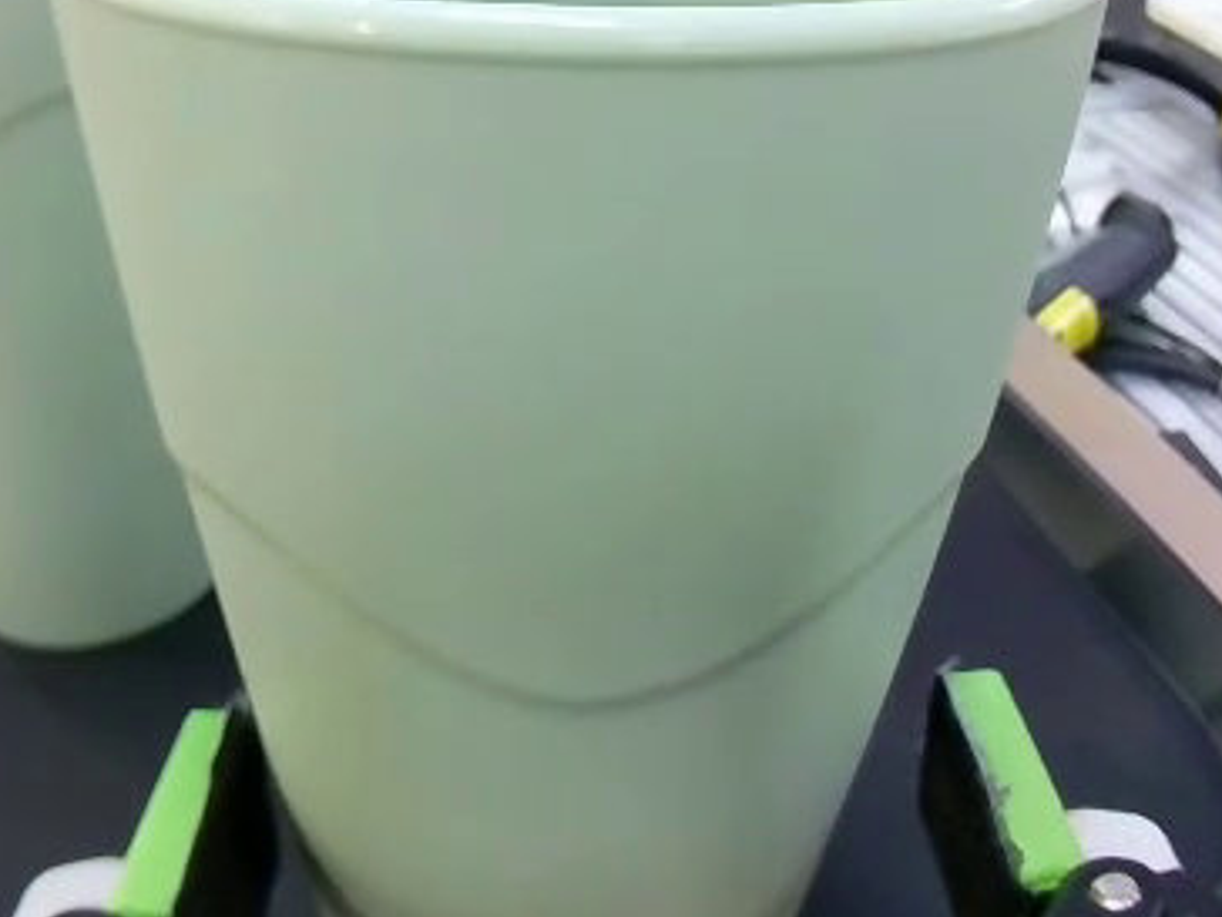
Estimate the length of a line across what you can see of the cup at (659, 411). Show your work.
Physical span: about 6.7 cm
Endpoints: (201, 522), (1011, 326)
Span in pixels = sqrt((1011 - 201)^2 + (522 - 326)^2) = 833 px
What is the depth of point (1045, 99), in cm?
7.3
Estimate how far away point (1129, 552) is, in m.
0.23
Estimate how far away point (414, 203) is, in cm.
6.7
